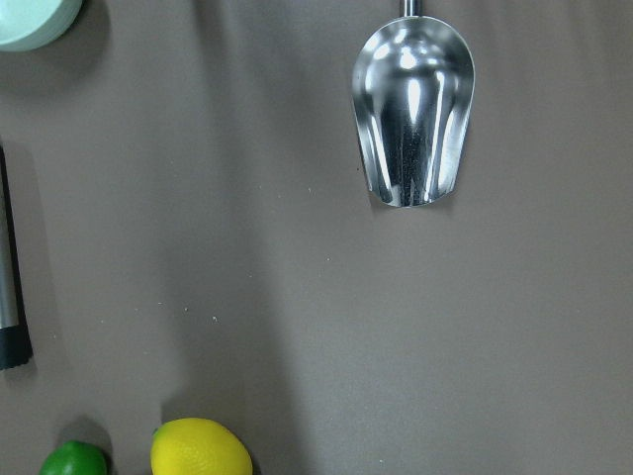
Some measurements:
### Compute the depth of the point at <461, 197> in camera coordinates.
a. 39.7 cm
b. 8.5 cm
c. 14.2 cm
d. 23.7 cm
a

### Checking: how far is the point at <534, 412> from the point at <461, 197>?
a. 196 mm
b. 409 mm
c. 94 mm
a

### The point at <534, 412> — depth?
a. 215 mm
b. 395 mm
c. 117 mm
b

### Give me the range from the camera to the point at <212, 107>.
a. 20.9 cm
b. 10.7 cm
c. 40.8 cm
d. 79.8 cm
c

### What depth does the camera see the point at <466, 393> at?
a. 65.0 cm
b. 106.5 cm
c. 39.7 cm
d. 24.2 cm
c

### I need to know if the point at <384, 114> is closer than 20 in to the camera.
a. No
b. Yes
b

